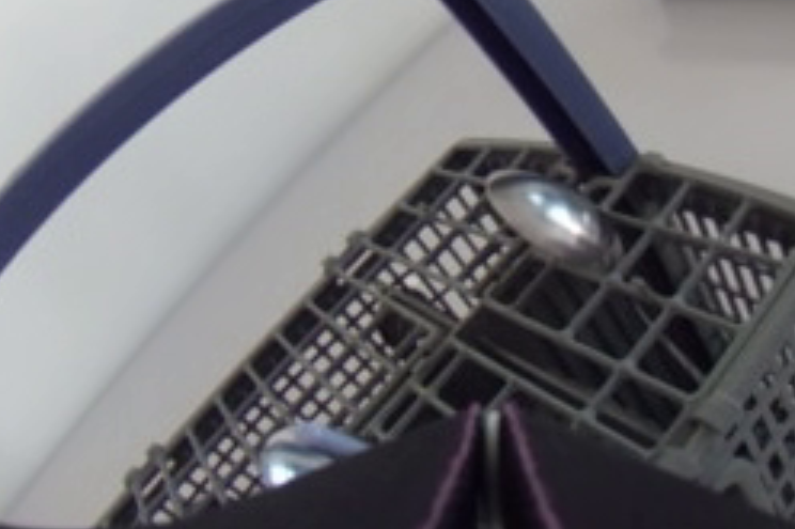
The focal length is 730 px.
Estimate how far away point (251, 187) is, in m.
0.653
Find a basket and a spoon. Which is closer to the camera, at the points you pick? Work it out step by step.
Basket: pixel (735, 389), depth ~ 12.8 cm
Spoon: pixel (543, 209), depth ~ 16.4 cm
Depths: 12.8 < 16.4
Closer to the camera: basket
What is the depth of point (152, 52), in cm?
12.1
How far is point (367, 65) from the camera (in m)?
0.709
